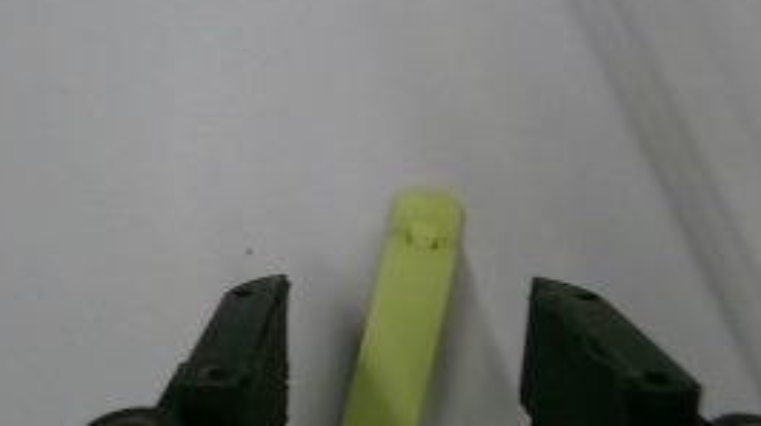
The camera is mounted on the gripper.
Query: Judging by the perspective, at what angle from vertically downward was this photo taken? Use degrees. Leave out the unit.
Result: 16
